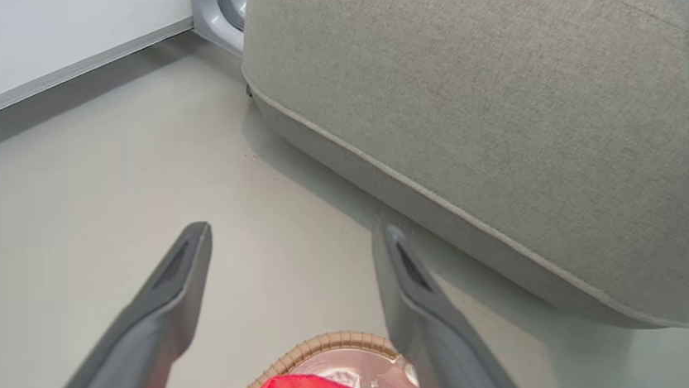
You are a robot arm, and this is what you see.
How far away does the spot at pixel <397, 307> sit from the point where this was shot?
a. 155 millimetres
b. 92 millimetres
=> b.
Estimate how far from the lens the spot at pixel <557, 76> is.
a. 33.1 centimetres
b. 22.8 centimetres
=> a.
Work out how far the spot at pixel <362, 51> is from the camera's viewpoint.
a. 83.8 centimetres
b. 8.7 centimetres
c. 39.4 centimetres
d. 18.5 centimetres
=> c.
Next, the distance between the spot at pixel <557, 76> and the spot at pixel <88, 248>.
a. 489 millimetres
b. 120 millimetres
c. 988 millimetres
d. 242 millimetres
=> a.
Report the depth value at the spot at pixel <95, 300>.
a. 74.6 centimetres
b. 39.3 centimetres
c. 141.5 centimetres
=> b.
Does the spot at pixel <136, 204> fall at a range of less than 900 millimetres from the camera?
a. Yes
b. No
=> a.
